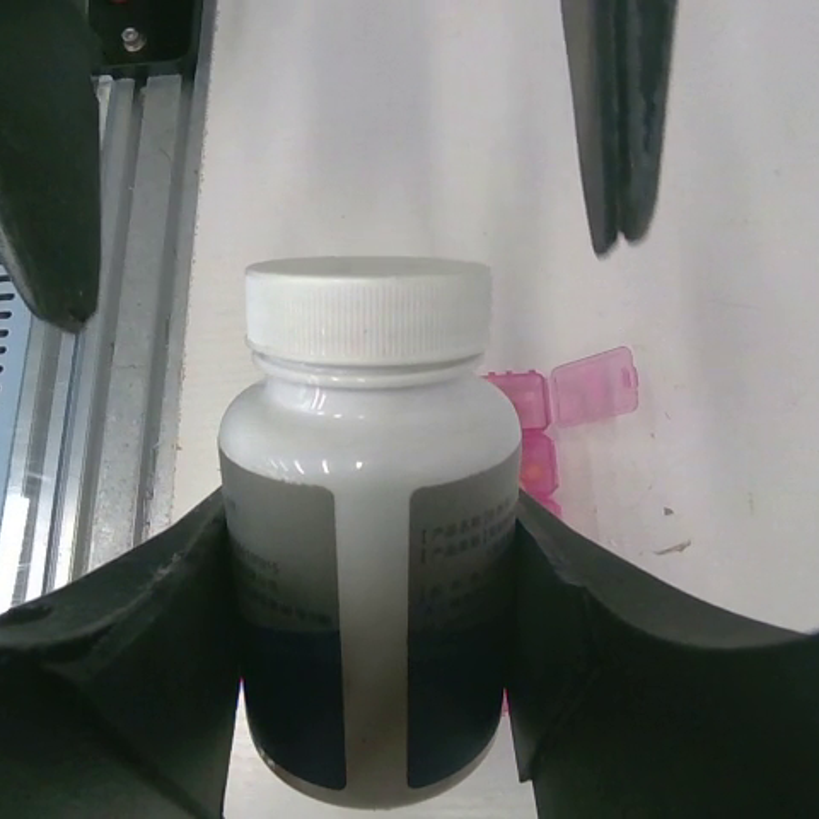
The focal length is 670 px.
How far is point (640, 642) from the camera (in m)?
0.064
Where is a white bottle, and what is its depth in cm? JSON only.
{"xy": [369, 459], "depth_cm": 9.2}
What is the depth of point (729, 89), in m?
0.349
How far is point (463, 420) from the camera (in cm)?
9.7
